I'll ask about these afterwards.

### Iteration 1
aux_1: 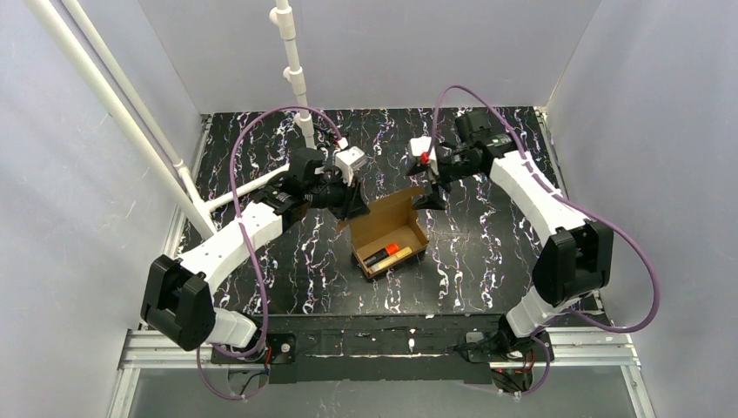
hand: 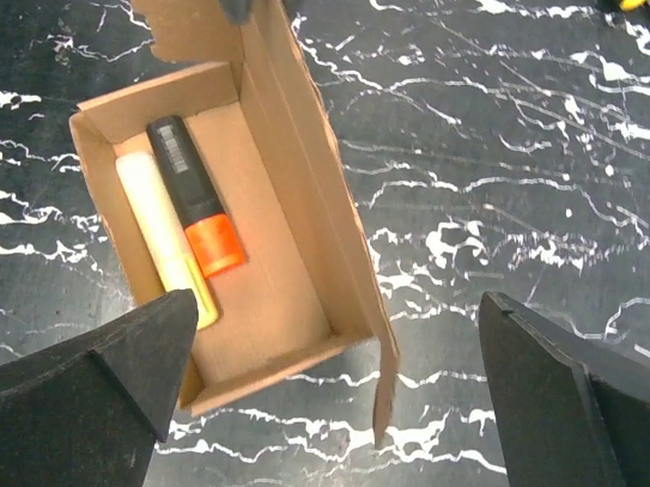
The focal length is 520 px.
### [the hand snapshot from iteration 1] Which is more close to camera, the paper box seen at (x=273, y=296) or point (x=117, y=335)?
point (x=117, y=335)

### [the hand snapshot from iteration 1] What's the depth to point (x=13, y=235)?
33.5 cm


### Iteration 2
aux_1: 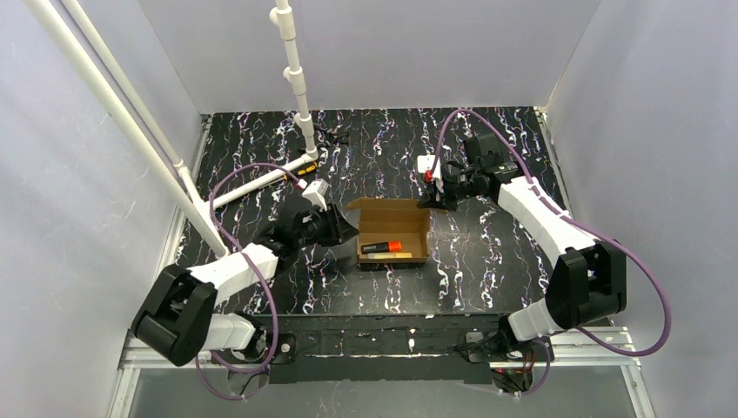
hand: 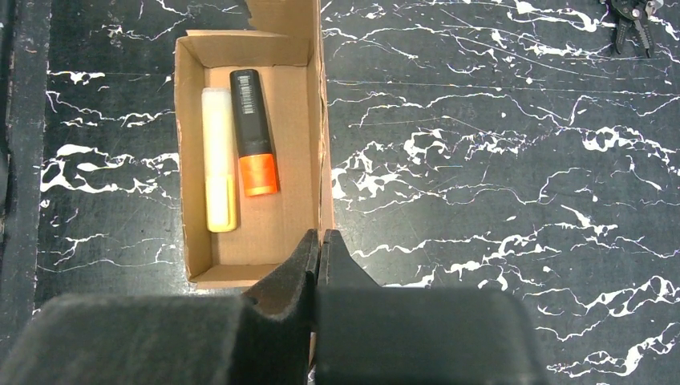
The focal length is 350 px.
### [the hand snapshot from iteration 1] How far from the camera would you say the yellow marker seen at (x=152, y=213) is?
32.5 cm

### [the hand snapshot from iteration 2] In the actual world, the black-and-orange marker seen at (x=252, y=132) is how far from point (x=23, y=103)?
19.7 cm

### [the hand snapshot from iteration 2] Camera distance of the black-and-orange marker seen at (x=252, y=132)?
28.1 cm

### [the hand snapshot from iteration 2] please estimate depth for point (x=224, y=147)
28.3 cm

